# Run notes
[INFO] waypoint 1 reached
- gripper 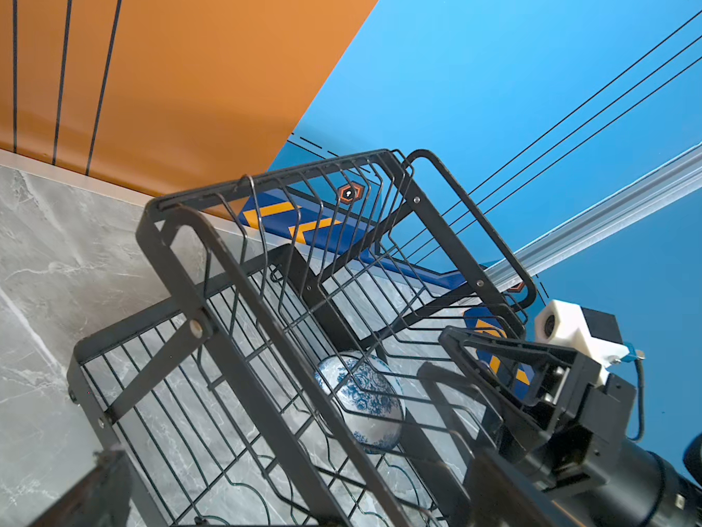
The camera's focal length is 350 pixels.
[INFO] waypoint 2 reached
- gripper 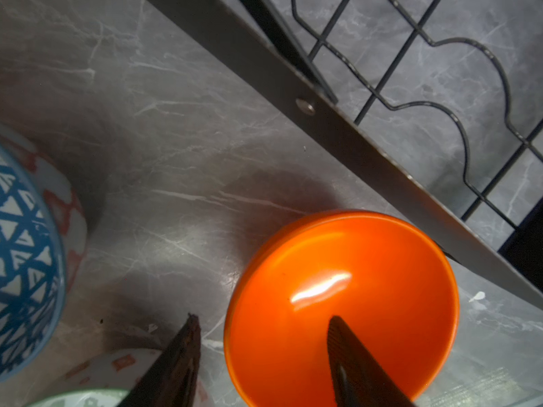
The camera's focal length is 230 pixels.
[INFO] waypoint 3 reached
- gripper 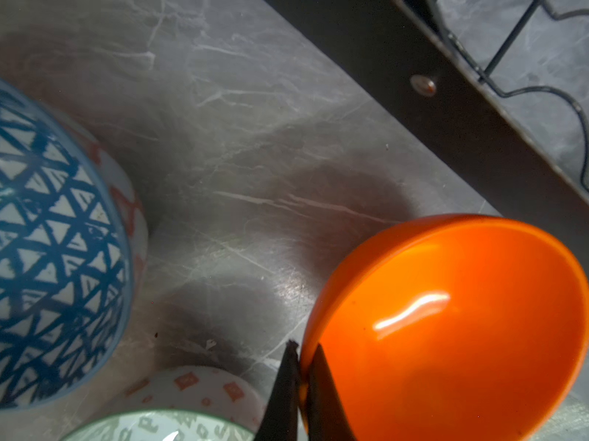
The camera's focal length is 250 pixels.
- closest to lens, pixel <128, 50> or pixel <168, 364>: pixel <128, 50>
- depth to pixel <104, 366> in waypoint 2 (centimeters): 11
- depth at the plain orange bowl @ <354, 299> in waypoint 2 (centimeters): 14
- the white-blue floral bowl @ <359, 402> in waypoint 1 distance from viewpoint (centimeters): 45
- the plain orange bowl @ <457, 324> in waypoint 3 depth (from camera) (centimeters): 12
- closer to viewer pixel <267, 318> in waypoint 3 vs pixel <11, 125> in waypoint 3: pixel <11, 125> in waypoint 3
